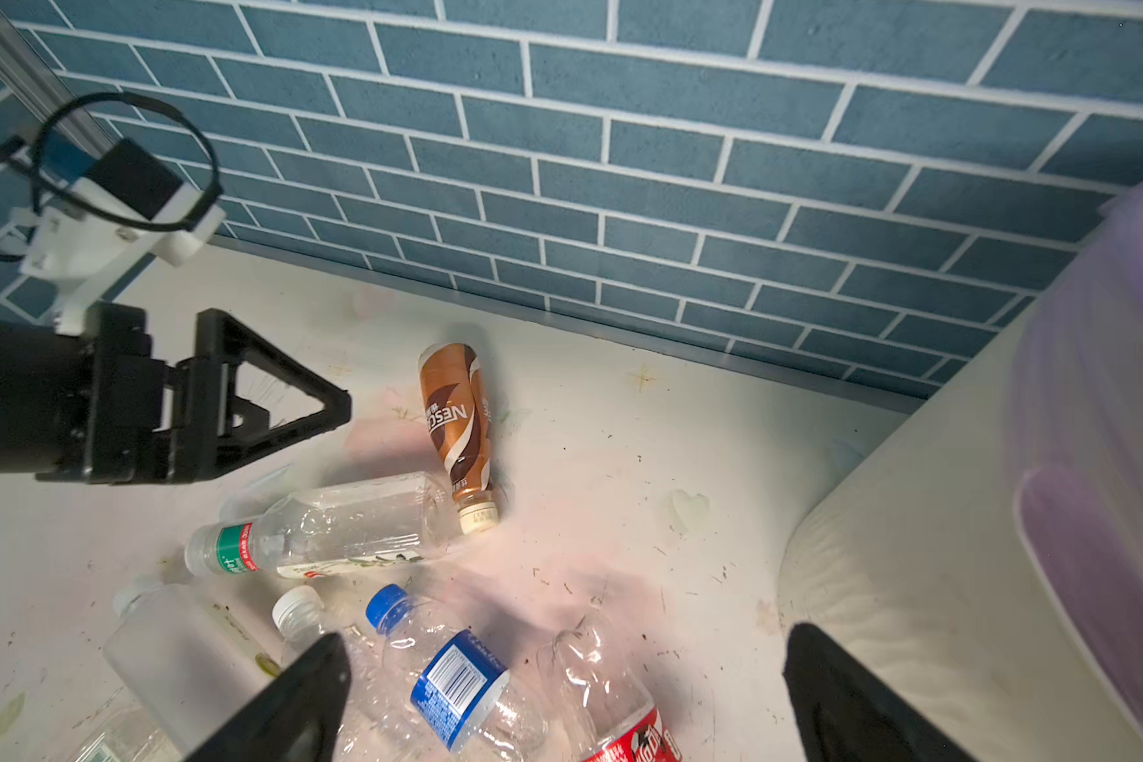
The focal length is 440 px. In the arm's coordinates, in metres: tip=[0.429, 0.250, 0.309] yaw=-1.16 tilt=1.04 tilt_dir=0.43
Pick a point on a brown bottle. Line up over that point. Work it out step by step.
Brown bottle: at (453, 389)
Where the gripper would land: (572, 690)
Gap right in the picture: about -0.102 m
Gap up in the picture: about 0.217 m
Picture right, in the arm's axes = (cos(yaw), sin(yaw)) = (cos(-1.16), sin(-1.16)) = (0.399, -0.917)
Picture up, in the arm's axes = (-sin(yaw), cos(yaw)) = (0.917, 0.399)
Move = gap right * picture right + gap up * picture up = -0.102 * (0.399, -0.917) + 0.217 * (0.917, 0.399) = (0.158, 0.180) m
Target = tip + move = (0.429, 0.250) + (0.158, 0.180) = (0.587, 0.430) m
Distance to move = sqrt(0.158^2 + 0.180^2) = 0.240 m
Lined up before moving (within 0.02 m)? 0.240 >= 0.02, so no
